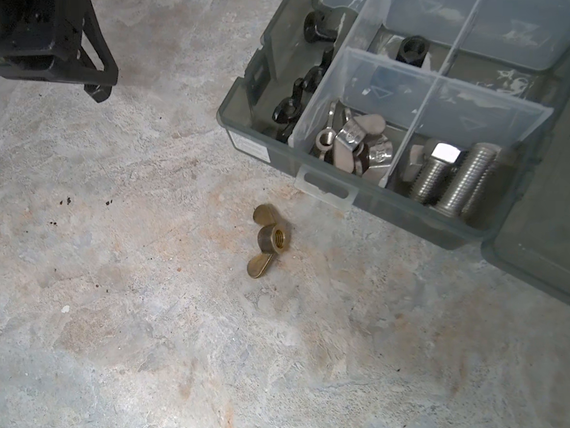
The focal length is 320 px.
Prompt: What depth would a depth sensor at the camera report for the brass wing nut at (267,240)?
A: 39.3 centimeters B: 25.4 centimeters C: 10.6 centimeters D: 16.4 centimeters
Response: B

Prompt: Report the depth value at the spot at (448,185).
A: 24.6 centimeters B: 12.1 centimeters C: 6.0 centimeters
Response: A

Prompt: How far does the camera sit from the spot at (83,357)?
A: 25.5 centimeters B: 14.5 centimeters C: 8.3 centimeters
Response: A

